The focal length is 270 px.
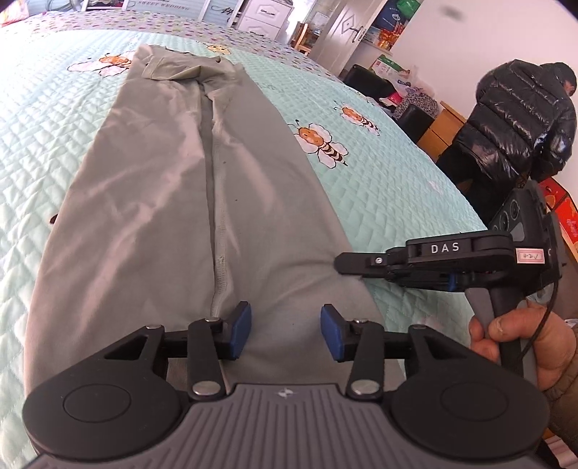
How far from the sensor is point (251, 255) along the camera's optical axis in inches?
6.95

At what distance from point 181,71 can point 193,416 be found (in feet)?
1.483

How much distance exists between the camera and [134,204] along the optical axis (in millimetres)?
163

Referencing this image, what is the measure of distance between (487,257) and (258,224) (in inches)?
6.27

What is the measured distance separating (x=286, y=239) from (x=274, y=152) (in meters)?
0.123

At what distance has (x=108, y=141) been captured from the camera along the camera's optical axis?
0.192 metres

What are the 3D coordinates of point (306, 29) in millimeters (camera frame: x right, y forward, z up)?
(313, 2900, 3063)

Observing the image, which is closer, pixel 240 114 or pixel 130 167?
pixel 130 167

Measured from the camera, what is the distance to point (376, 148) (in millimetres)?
508

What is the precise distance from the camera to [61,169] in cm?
15.6

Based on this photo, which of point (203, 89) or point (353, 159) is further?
point (353, 159)

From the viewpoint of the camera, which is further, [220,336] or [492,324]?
[492,324]

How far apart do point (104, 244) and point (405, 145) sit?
75.7 cm

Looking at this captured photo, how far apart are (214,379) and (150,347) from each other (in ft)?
0.098

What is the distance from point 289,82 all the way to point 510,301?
68.0 cm

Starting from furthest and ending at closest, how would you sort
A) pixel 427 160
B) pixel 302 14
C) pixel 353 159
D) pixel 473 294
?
1. pixel 302 14
2. pixel 427 160
3. pixel 353 159
4. pixel 473 294

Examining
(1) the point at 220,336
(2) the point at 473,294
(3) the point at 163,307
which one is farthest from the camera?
(2) the point at 473,294

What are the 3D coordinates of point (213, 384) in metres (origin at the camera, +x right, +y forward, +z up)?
(-0.018, 0.062, -0.036)

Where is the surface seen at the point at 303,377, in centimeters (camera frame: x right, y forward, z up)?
(1.1, 14.0, -7.6)

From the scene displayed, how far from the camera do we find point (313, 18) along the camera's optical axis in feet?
8.895

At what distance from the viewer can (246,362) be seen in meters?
0.133

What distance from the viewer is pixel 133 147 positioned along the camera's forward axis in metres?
0.200

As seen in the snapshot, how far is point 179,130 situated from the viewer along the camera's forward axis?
0.241m
